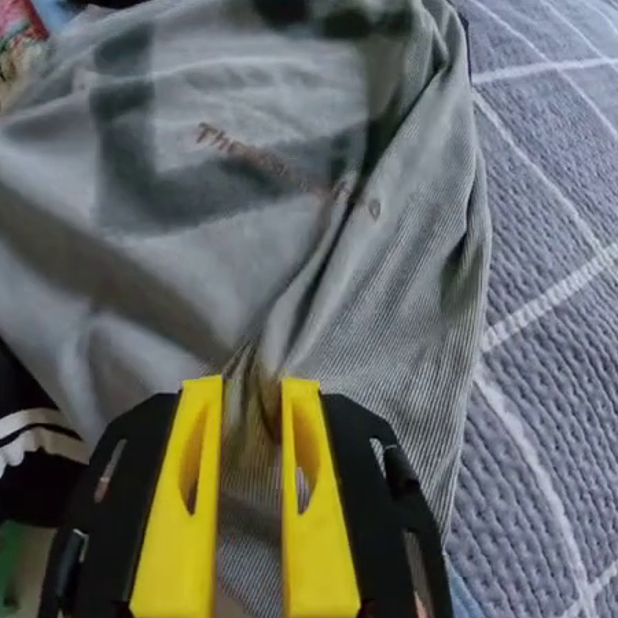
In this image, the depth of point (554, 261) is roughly 26.0 cm.
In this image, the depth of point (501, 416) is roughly 21.3 cm.
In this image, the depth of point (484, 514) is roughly 19.0 cm.
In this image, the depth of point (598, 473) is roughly 20.4 cm.
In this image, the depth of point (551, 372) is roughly 22.7 cm.
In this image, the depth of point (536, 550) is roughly 18.3 cm.
